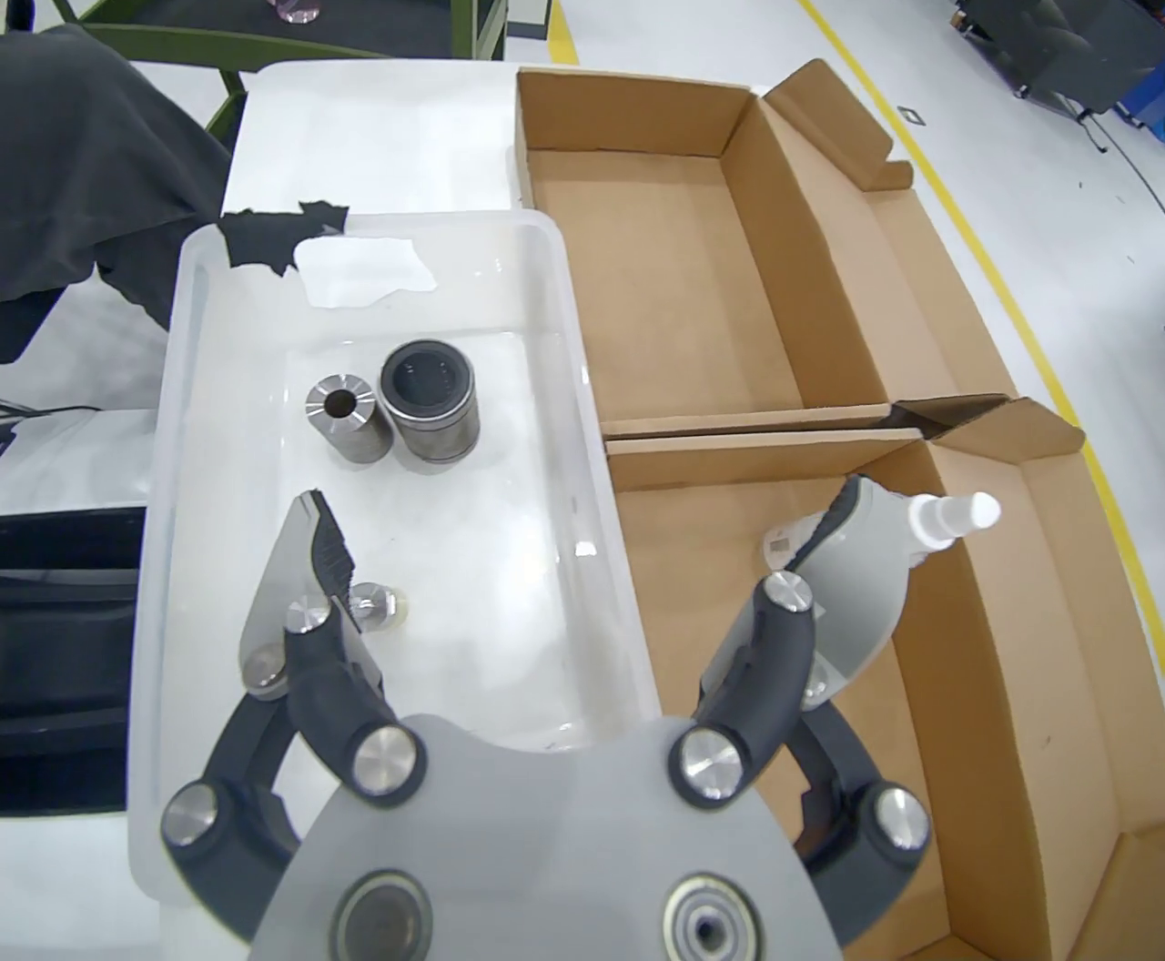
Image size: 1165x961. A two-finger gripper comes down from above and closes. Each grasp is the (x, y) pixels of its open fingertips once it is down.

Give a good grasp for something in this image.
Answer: [[370, 420], [492, 388]]

